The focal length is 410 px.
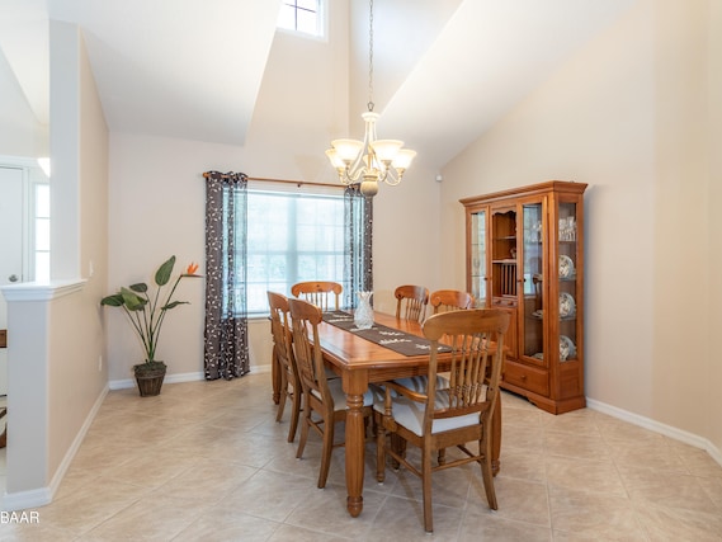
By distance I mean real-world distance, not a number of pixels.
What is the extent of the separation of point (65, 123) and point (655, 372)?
431cm

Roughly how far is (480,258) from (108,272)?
3.61 m

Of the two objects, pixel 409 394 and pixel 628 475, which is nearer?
pixel 409 394

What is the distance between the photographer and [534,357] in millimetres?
3523

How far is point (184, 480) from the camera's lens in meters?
2.24

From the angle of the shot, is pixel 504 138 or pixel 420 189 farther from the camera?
pixel 420 189

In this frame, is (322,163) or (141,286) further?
(322,163)

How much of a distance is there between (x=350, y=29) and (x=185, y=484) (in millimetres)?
4622

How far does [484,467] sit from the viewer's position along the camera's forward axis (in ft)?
6.50

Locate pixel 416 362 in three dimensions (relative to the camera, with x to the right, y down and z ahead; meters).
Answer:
(0.27, 0.45, 2.01)

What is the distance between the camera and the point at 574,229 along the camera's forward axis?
11.2 feet

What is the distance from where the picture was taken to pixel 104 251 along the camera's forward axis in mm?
3543

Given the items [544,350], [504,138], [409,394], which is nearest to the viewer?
[409,394]

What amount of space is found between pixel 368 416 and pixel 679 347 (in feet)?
7.18

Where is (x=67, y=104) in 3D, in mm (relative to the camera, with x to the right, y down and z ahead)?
(-1812, -1026, 2435)

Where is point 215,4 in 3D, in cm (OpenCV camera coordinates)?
(-96, -174, 262)

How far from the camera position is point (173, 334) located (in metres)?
4.01

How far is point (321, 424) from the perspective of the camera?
2821mm

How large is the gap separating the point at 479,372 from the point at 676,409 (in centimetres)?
191

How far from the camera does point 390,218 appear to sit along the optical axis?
16.4ft

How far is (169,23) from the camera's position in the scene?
8.82 feet

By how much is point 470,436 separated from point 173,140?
3.78 metres

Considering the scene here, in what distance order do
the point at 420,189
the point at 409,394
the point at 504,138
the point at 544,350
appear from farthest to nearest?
1. the point at 420,189
2. the point at 504,138
3. the point at 544,350
4. the point at 409,394
